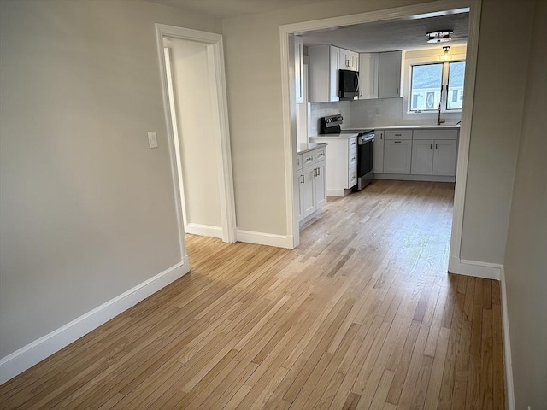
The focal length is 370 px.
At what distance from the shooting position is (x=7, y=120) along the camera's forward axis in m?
2.04

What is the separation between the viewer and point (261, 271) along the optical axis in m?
3.44

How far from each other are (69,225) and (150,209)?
70 cm

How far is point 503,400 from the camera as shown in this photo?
1853 mm

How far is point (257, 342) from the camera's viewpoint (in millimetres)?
2420

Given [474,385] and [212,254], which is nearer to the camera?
[474,385]

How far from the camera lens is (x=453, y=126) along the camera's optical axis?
20.5 feet

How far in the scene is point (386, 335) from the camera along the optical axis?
2432 mm

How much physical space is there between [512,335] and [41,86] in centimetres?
296

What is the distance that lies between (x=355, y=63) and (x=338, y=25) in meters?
3.68

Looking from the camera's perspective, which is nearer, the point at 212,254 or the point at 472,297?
the point at 472,297

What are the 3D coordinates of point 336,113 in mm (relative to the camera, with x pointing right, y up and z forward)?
(1141, 1670, 6801)

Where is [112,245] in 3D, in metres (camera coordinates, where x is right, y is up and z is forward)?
(-1.17, -0.29, 2.72)

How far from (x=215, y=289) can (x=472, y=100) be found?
250 cm

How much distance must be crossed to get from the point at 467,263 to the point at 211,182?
2.65 metres

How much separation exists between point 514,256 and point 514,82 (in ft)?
4.17

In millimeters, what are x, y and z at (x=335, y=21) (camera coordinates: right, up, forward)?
(525, 1554, 3172)

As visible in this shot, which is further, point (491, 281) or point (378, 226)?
point (378, 226)

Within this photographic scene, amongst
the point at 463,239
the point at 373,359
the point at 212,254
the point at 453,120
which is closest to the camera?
the point at 373,359

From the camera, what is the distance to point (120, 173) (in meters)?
2.71

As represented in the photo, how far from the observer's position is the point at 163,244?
3186mm

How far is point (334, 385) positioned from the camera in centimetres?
202

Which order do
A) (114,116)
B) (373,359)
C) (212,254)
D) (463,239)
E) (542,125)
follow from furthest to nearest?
(212,254) → (463,239) → (114,116) → (373,359) → (542,125)
